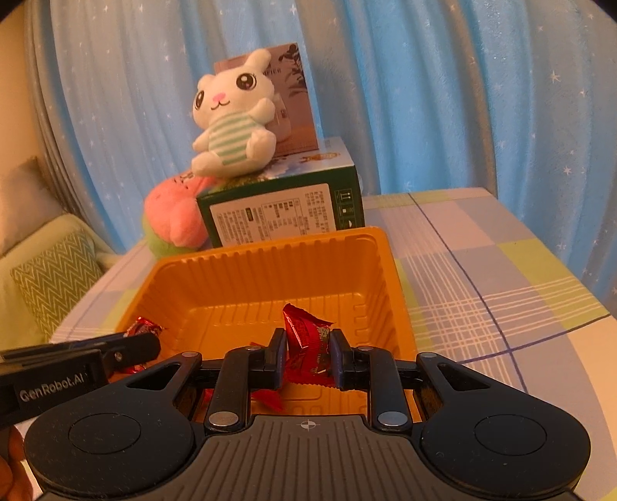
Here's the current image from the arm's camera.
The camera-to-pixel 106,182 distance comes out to 39.1in.
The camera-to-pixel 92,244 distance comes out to 41.7in.
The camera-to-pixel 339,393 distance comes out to 8.9in.
